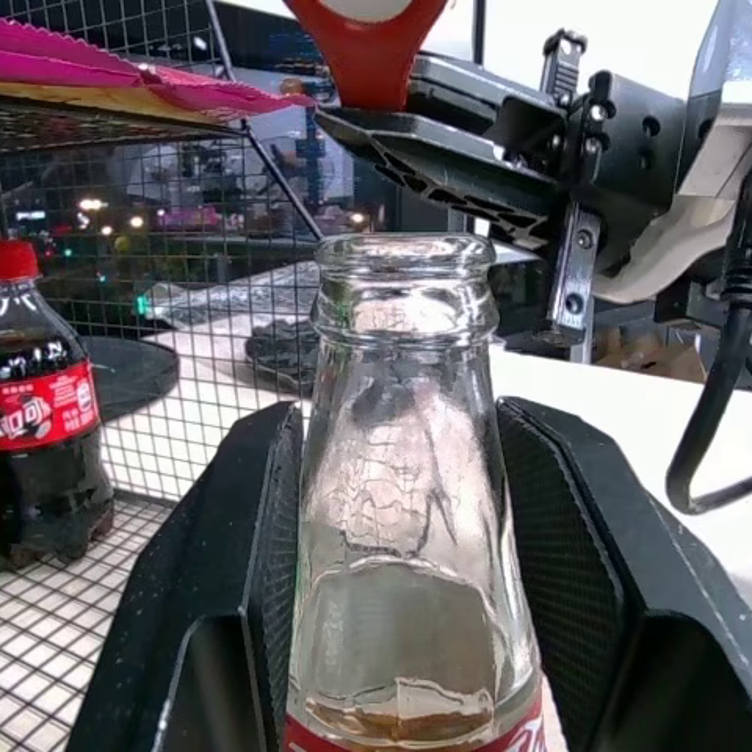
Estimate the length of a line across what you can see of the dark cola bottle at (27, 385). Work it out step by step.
Physical size ≈ 15.3 cm
Edge pixels: (1, 241), (59, 557)
Apparent size = sqrt((59 - 1)^2 + (557 - 241)^2) = 321 px
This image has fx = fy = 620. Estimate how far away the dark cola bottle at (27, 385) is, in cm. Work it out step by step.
Depth = focal length * physical size / apparent size = 620 * 15.3 / 321 = 29.6 cm
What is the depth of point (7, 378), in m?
0.273
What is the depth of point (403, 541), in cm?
9.4
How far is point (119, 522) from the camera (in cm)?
34.6
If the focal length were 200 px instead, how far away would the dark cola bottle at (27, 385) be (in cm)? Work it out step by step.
Depth = focal length * physical size / apparent size = 200 * 15.3 / 321 = 9.5 cm
